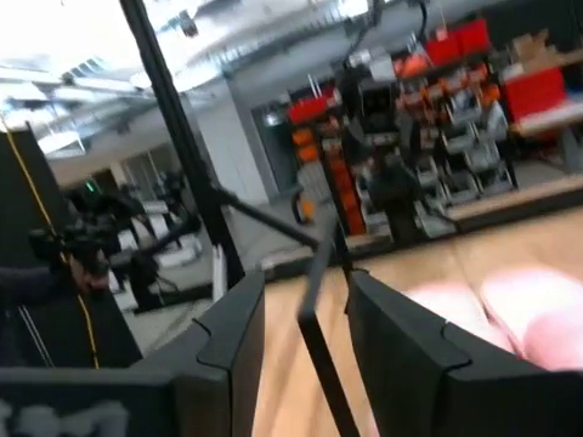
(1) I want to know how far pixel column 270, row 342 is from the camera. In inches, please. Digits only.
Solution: 22.7
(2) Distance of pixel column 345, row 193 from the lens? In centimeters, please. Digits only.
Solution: 261.1
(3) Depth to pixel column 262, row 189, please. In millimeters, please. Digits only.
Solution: 5036
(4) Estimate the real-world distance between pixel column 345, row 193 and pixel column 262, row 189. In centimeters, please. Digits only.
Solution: 253.9
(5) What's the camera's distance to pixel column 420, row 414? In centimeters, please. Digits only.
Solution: 6.6
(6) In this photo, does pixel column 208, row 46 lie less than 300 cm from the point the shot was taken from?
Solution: no
